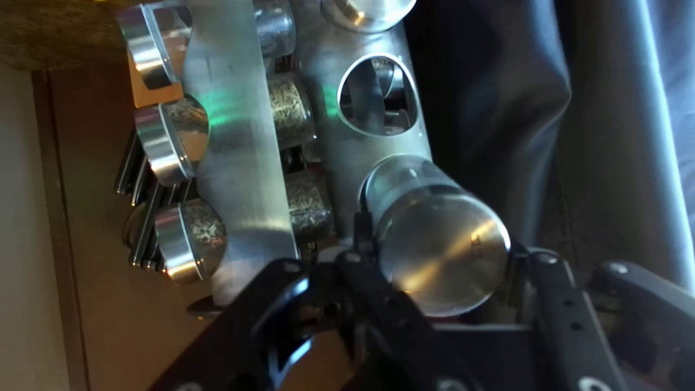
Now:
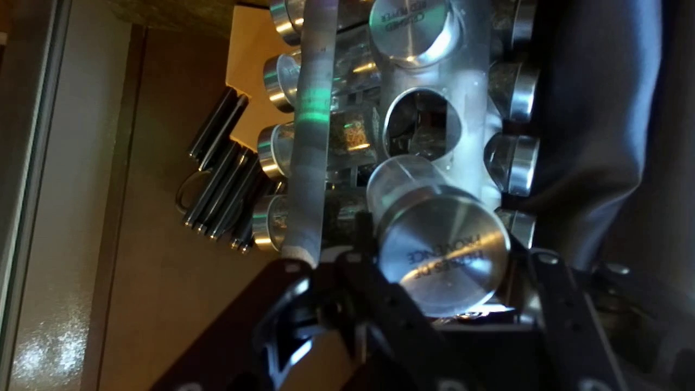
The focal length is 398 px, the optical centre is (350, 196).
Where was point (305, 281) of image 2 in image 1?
on the gripper
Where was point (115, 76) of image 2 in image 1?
[28, 130]
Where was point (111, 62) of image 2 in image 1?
[20, 117]
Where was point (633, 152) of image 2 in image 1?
[553, 64]
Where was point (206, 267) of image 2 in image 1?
[175, 302]
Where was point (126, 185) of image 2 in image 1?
[70, 240]
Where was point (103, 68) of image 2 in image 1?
[14, 125]
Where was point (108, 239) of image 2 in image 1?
[67, 301]
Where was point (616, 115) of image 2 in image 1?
[520, 28]
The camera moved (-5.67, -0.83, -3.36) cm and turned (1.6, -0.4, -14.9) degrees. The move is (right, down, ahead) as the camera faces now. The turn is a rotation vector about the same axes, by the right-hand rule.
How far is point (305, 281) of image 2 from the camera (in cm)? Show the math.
Match in image 1: it moves with the camera, so can't triangulate
Depth ≈ 11.3 cm
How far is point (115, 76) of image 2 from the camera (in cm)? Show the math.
Match in image 1: (28, 130)
Lens distortion: small
Without the rotation = (28, 130) rotated by (-1.6, 0.4, 14.9) degrees = (61, 63)
Parallax in x = 61 − 115 = -54 px
Pixels from centre = 61 − 350 = -289 px
Depth = (focal length × move right − pixels from centre × move ahead) ÷ parallax = (398 × (-5.67) − (-289) × (-3.36)) ÷ (-54) = (-2256.66 − 971.04) ÷ (-54) = -3227.7 ÷ (-54) = 59.8 cm
